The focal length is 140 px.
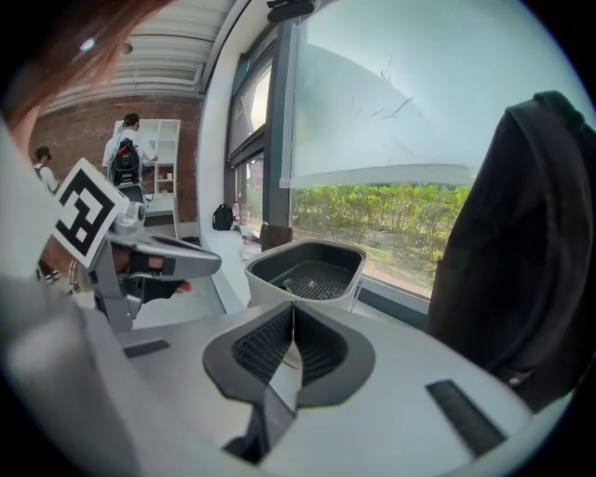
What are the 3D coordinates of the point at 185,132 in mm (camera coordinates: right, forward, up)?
(-1775, 1597, 1615)

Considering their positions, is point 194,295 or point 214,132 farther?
point 214,132

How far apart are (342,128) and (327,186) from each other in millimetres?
227

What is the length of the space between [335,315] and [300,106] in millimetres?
828

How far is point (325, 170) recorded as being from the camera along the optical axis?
511mm

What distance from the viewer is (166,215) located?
169.1 cm

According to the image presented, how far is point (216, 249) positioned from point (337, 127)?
890 mm

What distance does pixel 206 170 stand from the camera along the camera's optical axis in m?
1.152

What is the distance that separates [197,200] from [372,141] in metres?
1.523

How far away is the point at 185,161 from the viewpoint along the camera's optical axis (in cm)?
173.8

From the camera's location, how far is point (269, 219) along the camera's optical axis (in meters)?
0.655

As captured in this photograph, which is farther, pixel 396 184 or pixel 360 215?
pixel 360 215

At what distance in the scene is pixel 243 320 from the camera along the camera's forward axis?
0.227 ft

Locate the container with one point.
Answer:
(307,271)

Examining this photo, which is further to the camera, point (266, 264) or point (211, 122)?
point (211, 122)

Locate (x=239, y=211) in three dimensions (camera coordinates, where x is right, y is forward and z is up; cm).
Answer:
(-55.5, 129.8, 22.2)

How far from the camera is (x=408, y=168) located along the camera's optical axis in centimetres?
29.9

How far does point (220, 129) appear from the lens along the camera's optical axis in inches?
44.43
